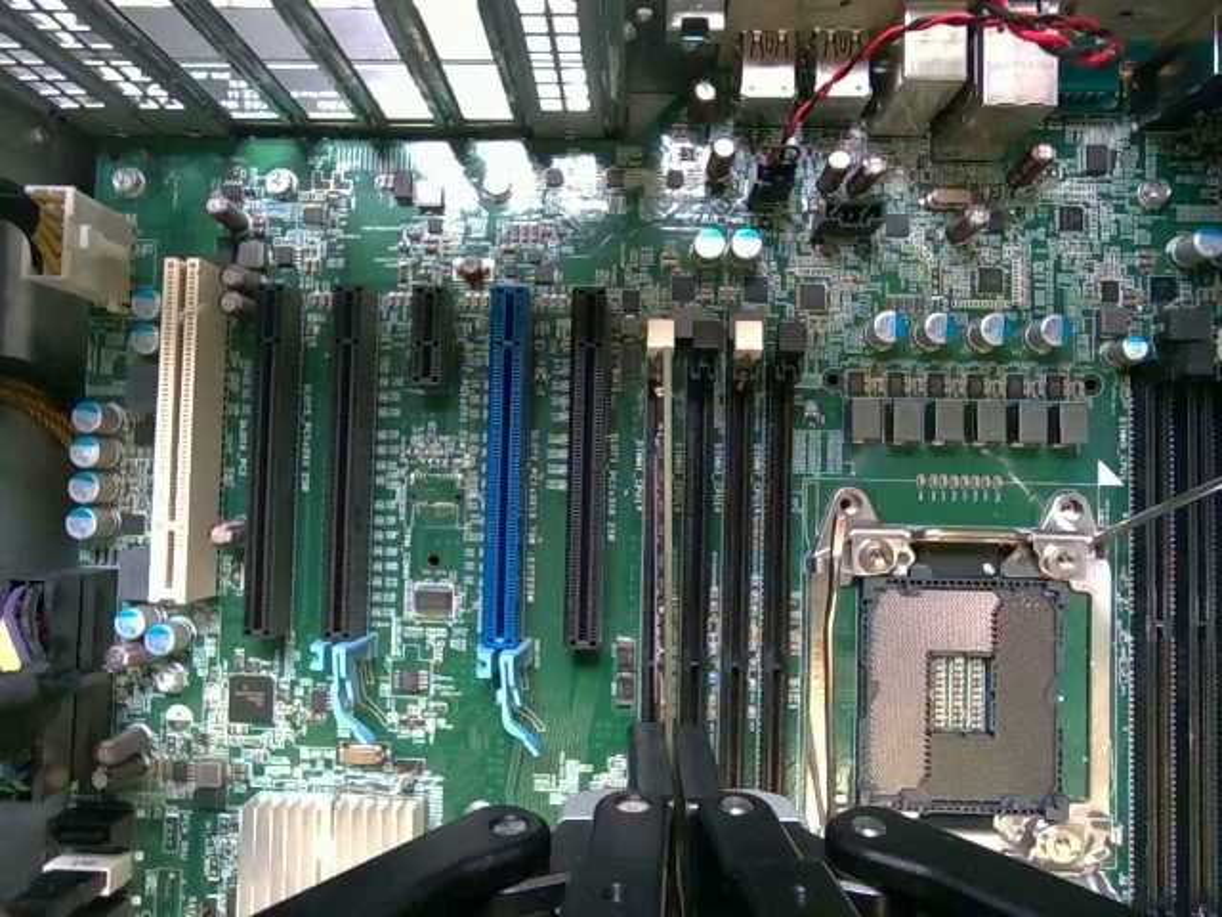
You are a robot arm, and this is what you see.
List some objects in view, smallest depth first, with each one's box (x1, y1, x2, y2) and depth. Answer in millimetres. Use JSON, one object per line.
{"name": "cylindrical capacitor", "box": [1006, 143, 1056, 189], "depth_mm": 183}
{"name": "white PCI slot", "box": [147, 258, 227, 604], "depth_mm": 184}
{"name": "cylindrical capacitor", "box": [1100, 334, 1153, 371], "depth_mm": 185}
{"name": "cylindrical capacitor", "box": [844, 157, 886, 197], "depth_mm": 185}
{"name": "cylindrical capacitor", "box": [1023, 315, 1069, 355], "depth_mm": 185}
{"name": "cylindrical capacitor", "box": [964, 313, 1006, 353], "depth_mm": 186}
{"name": "cylindrical capacitor", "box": [815, 149, 852, 195], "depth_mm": 186}
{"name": "cylindrical capacitor", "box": [945, 204, 991, 245], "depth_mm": 187}
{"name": "cylindrical capacitor", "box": [863, 309, 905, 352], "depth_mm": 188}
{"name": "cylindrical capacitor", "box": [727, 229, 764, 271], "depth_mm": 188}
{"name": "cylindrical capacitor", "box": [1165, 227, 1222, 269], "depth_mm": 188}
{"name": "cylindrical capacitor", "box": [691, 227, 727, 267], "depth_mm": 189}
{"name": "black expansion slot", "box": [563, 288, 609, 651], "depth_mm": 189}
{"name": "cylindrical capacitor", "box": [706, 136, 737, 183], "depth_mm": 189}
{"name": "cylindrical capacitor", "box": [206, 195, 250, 235], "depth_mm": 189}
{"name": "black RAM slot", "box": [321, 287, 376, 640], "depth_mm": 189}
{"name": "black RAM slot", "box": [244, 285, 302, 638], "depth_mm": 190}
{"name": "cylindrical capacitor", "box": [143, 615, 197, 657], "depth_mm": 190}
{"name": "cylindrical capacitor", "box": [67, 472, 122, 506], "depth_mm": 190}
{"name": "cylindrical capacitor", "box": [94, 724, 153, 768], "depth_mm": 192}

